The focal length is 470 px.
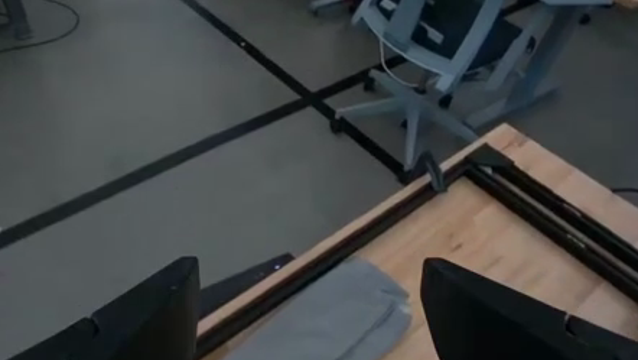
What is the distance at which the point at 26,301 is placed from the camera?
1367mm

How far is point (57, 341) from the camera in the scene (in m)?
0.062

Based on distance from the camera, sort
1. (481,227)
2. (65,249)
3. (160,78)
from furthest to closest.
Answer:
1. (160,78)
2. (65,249)
3. (481,227)

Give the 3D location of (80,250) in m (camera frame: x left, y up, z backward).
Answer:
(0.827, -0.244, -1.529)

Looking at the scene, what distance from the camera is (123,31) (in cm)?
249.0

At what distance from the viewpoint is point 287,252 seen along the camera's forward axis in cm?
167.7

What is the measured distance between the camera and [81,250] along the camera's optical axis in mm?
1530

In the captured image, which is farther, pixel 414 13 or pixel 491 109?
pixel 491 109

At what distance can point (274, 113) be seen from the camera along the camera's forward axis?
2.219 metres

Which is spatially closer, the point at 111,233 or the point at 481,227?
the point at 481,227

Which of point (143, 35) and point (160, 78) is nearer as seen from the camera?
point (160, 78)

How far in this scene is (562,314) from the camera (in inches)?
3.13

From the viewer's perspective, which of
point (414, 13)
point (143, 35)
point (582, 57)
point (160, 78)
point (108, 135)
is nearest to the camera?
point (414, 13)

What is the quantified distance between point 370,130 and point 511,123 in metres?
0.746

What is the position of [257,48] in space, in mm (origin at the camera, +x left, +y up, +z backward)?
(344, 723, -2588)

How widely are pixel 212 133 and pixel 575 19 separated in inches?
58.28

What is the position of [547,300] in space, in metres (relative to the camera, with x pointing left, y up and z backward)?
(-0.315, -0.167, -0.675)

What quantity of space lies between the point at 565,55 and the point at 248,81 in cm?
194.6

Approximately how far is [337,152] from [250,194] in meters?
0.466

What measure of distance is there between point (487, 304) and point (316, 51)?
2691mm

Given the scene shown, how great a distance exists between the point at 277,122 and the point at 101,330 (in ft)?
7.018

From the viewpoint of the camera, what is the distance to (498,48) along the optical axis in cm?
179.1

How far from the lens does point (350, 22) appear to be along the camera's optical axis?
9.659 ft
